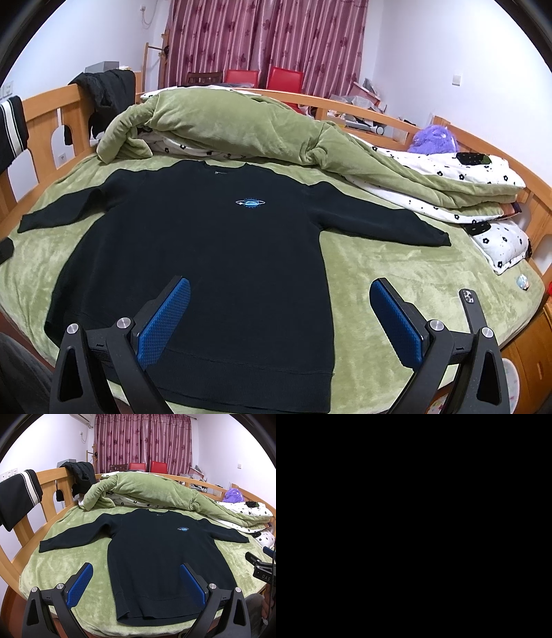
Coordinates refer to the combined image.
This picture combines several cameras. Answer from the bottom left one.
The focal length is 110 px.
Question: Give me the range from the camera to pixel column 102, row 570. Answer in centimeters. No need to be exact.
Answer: Approx. 33cm

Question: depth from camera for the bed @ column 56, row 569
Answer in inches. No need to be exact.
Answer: Approx. 12in

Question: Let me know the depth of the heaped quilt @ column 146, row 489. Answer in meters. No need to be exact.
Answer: Approx. 0.71m

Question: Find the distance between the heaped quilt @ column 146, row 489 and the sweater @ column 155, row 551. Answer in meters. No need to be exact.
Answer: Approx. 0.48m

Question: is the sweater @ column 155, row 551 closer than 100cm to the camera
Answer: Yep

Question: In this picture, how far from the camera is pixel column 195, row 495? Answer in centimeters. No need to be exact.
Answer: Approx. 77cm

